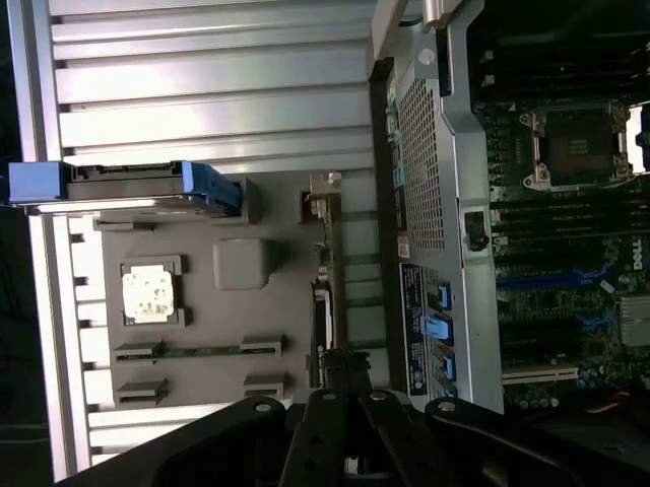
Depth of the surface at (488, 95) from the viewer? approx. 34.6 centimeters
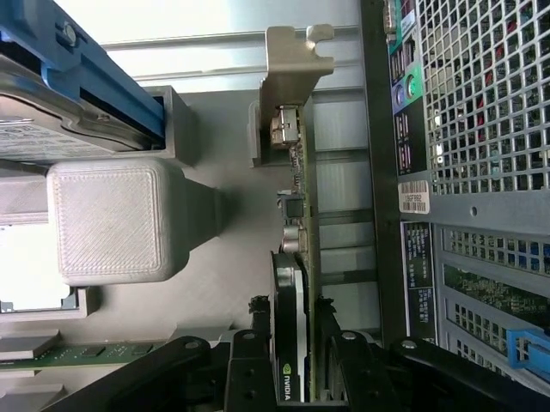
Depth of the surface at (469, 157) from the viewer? approx. 13.2 centimeters
